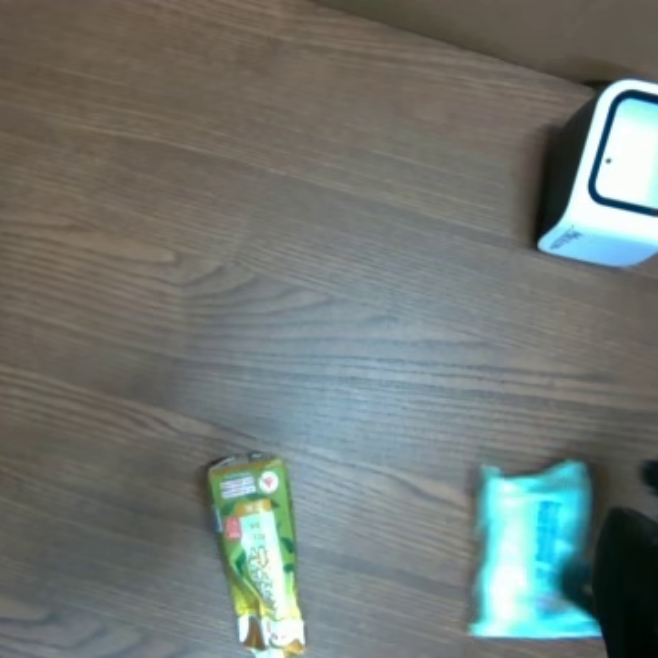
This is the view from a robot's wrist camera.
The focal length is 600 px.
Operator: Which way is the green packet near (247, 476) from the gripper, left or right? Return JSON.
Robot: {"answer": "left"}
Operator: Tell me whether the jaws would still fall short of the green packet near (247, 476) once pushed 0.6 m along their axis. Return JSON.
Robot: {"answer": false}
